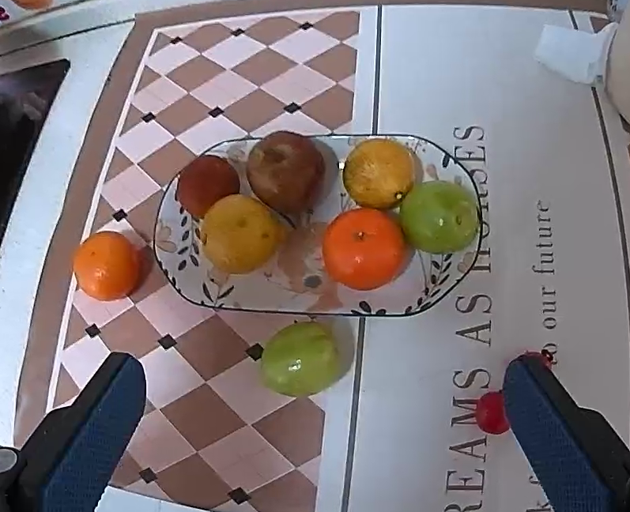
Operator: Give me the range from the camera to pixel <475, 119>.
Robot: 43.2 cm
Operator: i need the depth for pixel <54, 208>
Robot: 49.5 cm
Operator: Which one's nearer, pixel <9, 210> or pixel <521, 228>?
Robot: pixel <521, 228>
Operator: Could you estimate how much farther pixel <190, 109> is from the camera than pixel <168, 342>?
Robot: 8.9 cm
Operator: Please estimate how far pixel <9, 210> lies from pixel <245, 303>.
Robot: 34.9 cm
Operator: How far is pixel <475, 119> located from pixel <521, 228>?
Robot: 11.7 cm
Operator: What's the camera depth reading for pixel <245, 303>?
Robot: 38.8 cm
Operator: Tell me how far it is between pixel <168, 342> and pixel <54, 208>.
Robot: 22.5 cm
